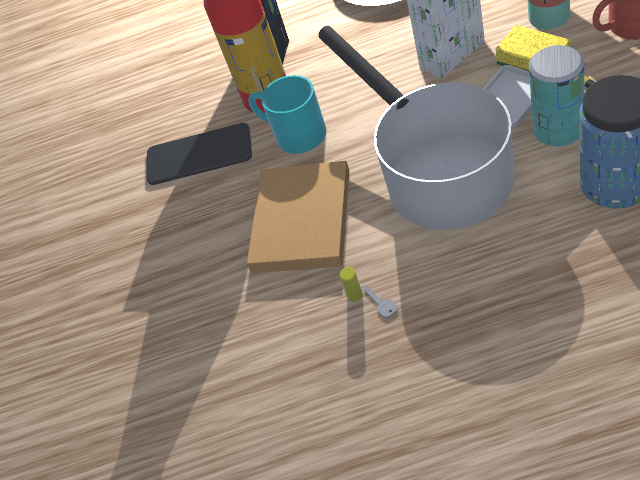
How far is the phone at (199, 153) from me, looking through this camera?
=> It's 1.33 m away.
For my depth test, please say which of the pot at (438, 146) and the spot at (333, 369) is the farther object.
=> It would be the pot at (438, 146).
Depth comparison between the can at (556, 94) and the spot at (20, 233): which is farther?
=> The spot at (20, 233) is the more distant one.
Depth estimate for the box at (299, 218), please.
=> It's about 1.19 m away.
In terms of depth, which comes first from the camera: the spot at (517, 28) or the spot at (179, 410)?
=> It looks like the spot at (179, 410) is nearer.
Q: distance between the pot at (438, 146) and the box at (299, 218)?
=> Close to 0.22 m.
